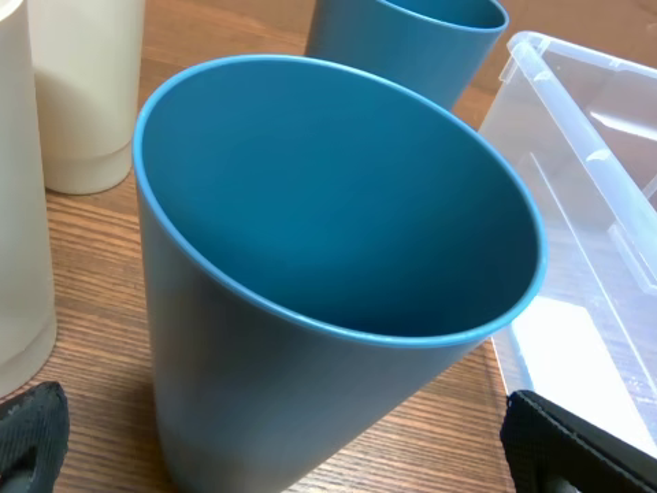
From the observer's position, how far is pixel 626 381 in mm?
205

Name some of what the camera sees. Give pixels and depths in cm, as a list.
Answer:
- dark blue cup (327,260): 16.2 cm

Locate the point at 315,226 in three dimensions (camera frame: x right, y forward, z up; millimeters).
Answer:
(-5, 156, 7)

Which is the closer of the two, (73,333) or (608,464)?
(608,464)

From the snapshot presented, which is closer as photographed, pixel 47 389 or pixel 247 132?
pixel 47 389

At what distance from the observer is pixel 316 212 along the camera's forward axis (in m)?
0.15

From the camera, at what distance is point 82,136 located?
0.806 feet

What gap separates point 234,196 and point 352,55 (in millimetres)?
103

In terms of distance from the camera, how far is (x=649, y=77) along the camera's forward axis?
1.147ft

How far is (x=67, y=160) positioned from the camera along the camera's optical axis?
25.6cm

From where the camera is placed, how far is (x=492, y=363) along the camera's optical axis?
293 millimetres

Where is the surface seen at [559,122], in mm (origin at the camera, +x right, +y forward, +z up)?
(127, 256, 69)

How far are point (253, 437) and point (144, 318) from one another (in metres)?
0.15

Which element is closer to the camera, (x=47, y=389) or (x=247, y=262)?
(x=47, y=389)

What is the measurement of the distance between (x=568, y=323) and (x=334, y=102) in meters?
0.19

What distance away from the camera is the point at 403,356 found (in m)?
0.07

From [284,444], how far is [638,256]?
0.578 feet

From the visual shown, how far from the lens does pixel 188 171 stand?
11.8 centimetres
